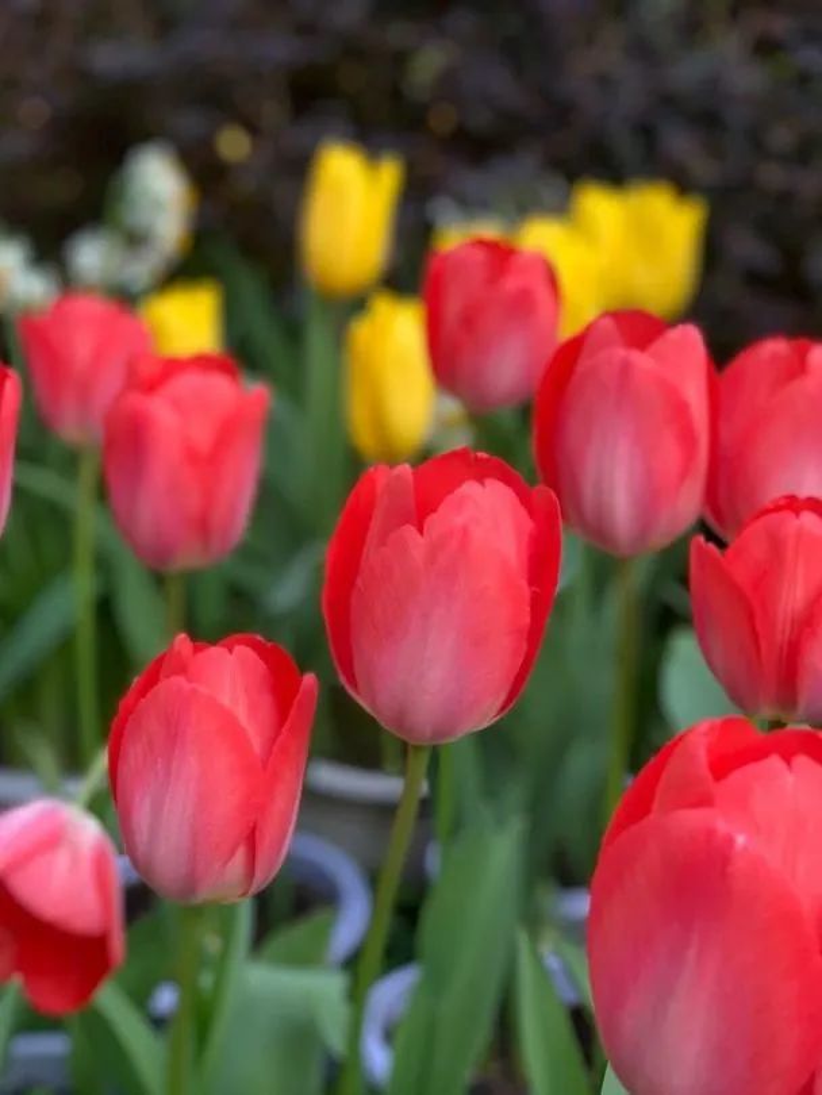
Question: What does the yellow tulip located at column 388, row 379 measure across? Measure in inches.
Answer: Around 1.3 in

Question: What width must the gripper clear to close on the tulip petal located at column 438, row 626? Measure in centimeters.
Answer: Around 3.6 cm

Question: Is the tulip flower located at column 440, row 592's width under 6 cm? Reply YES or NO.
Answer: YES

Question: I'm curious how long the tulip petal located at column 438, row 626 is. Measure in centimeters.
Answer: Around 5.2 cm

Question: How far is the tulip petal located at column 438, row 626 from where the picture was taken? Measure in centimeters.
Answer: Around 51.5 cm

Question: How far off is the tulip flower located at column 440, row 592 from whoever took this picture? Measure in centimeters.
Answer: Around 51.2 cm

